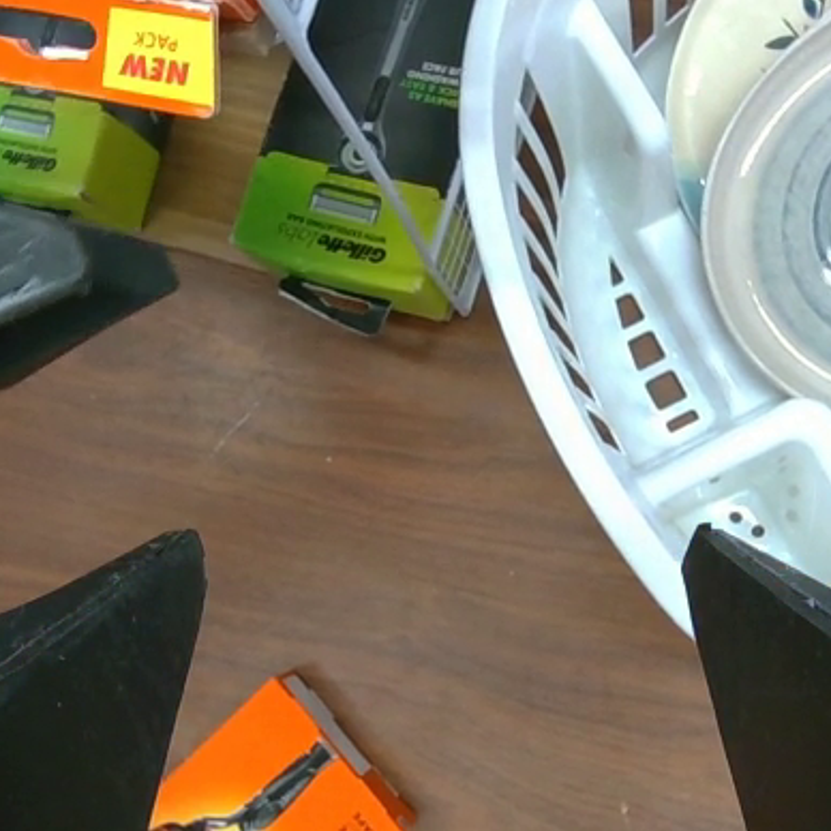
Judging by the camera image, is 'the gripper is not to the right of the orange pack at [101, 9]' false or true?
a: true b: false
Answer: b
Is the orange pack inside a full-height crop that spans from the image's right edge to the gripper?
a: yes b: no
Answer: b
